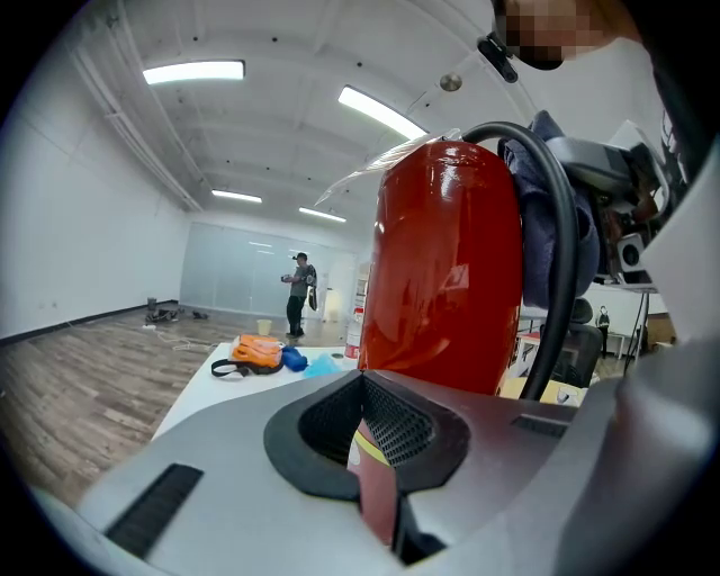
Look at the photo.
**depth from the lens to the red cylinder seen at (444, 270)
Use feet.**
Somewhere near 0.3 feet.

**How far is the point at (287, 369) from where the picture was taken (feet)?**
Depth: 1.7 feet.

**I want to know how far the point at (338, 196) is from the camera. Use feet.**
About 13.9 feet from the camera.

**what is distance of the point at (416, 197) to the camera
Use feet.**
Its depth is about 0.3 feet.

